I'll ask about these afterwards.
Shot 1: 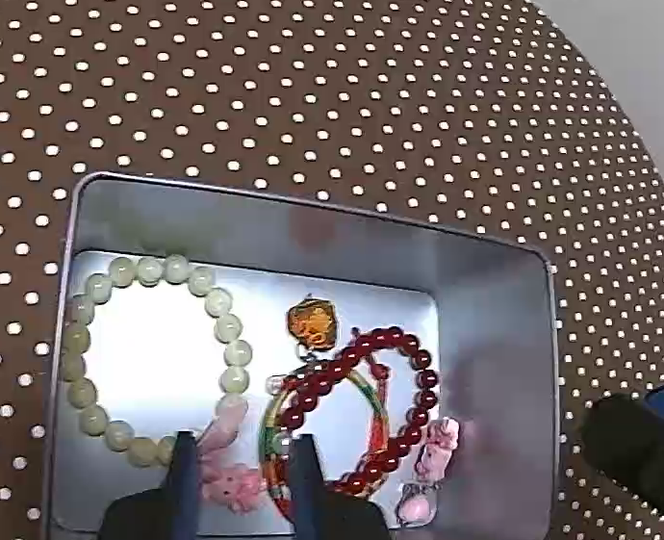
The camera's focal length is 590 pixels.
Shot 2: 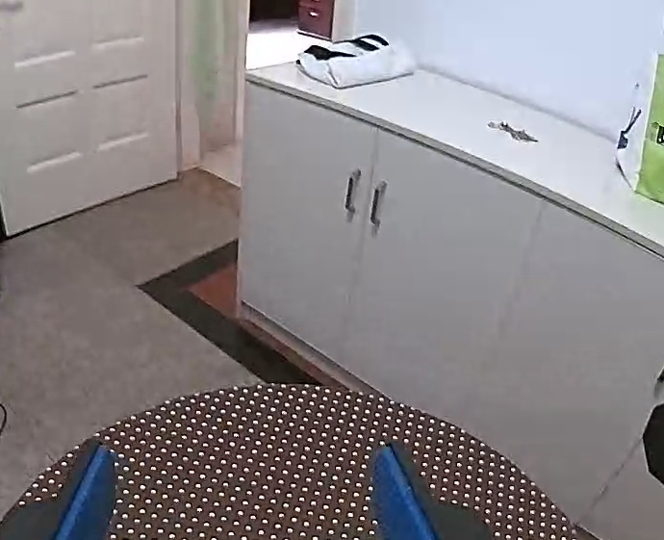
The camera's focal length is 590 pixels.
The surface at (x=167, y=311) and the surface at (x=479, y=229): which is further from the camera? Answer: The surface at (x=167, y=311) is further away.
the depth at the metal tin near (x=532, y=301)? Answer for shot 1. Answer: That's 187 millimeters.
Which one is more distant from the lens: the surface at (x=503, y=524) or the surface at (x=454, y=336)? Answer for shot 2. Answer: It's the surface at (x=454, y=336).
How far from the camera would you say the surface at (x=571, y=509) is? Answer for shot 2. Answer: Roughly 1300 millimeters.
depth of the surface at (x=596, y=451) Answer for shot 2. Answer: The surface at (x=596, y=451) sits about 1213 millimeters away.
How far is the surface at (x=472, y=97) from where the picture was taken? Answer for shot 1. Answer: That's 285 millimeters.
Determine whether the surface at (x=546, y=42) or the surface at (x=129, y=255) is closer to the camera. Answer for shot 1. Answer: I'd say the surface at (x=129, y=255).
